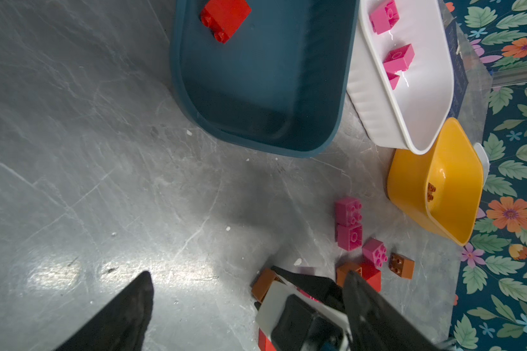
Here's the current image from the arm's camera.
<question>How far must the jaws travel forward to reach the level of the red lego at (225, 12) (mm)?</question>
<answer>171 mm</answer>
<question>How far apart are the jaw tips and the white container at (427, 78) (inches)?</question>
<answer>16.9 in</answer>
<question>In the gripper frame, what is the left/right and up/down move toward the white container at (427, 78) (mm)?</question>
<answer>291 mm right, 41 mm up</answer>
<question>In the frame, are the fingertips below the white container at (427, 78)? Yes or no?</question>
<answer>yes</answer>
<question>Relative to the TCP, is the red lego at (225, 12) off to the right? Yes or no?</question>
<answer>no</answer>
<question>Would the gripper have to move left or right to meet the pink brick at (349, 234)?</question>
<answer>right</answer>
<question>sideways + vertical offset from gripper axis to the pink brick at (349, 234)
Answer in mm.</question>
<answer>134 mm right, 135 mm down</answer>
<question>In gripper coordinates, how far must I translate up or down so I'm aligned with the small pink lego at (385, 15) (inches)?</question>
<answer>4.9 in up</answer>
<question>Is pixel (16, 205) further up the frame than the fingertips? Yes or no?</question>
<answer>yes</answer>
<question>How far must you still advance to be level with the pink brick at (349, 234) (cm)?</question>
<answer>16.2 cm</answer>
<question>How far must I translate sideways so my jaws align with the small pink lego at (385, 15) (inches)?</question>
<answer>7.5 in right</answer>
